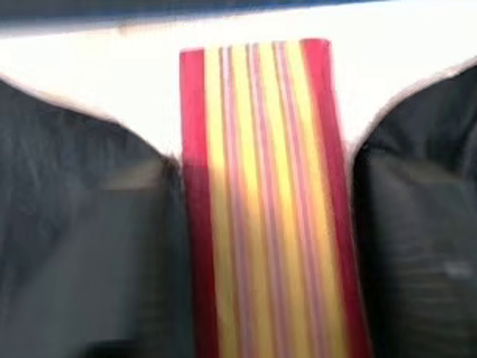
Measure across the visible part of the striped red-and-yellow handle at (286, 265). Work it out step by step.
Physical size ~ 2.2 cm
Opposite edges: (193, 274), (355, 260)
Size in pixels = sqrt((355 - 193)**2 + (274 - 260)**2) = 163 px
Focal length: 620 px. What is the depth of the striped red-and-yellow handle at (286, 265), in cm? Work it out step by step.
Distance = focal length * physical size / size in pixels = 620 * 2.2 / 163 = 8.4 cm
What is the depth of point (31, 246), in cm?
11.7
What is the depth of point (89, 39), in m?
0.11
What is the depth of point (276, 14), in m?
0.11
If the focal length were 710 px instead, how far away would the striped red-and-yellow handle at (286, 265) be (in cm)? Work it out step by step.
Distance = focal length * physical size / size in pixels = 710 * 2.2 / 163 = 9.6 cm
